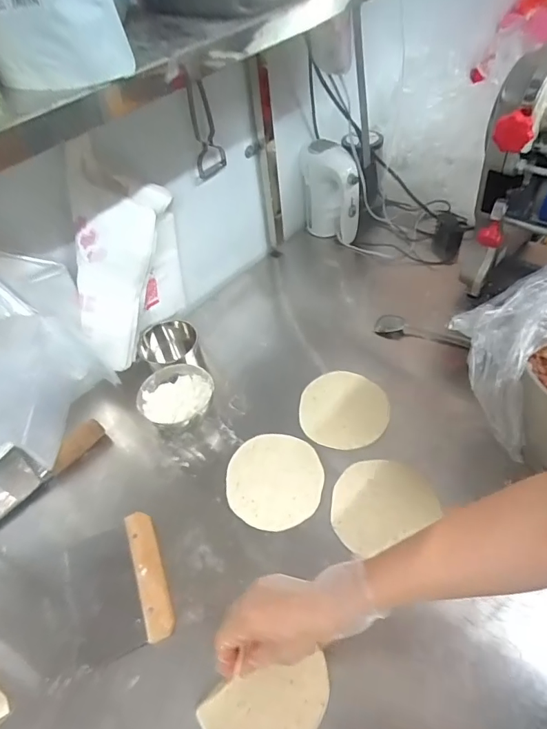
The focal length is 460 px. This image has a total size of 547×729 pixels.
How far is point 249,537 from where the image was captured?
1.880ft

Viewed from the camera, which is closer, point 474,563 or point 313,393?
point 474,563

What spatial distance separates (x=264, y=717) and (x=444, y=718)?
0.176 m

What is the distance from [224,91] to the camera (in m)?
0.712

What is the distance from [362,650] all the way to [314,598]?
118 mm

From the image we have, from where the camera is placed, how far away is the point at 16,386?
60.4 centimetres

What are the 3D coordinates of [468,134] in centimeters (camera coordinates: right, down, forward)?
(38.7, -45.6, 91.8)

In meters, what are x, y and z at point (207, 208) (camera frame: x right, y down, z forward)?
(-0.143, -0.336, 0.995)

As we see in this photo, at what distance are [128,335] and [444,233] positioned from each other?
61.8cm

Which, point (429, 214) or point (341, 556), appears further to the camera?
point (429, 214)

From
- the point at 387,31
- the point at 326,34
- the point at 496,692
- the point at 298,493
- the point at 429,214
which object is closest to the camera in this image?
the point at 496,692

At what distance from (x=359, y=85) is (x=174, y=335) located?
21.20 inches

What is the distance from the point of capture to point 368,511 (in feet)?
1.896

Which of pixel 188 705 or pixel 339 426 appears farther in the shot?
pixel 339 426

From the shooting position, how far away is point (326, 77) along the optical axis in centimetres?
78.2

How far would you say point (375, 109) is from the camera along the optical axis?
103.6cm

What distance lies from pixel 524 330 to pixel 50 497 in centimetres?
65.7

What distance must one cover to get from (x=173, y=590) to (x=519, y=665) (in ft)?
1.221

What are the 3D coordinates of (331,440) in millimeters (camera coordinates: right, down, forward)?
(82, 107, 650)

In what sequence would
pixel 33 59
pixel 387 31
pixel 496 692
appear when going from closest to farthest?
pixel 33 59, pixel 496 692, pixel 387 31

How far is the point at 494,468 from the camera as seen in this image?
0.607 m

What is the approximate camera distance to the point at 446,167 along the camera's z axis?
0.961 meters

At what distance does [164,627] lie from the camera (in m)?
0.507
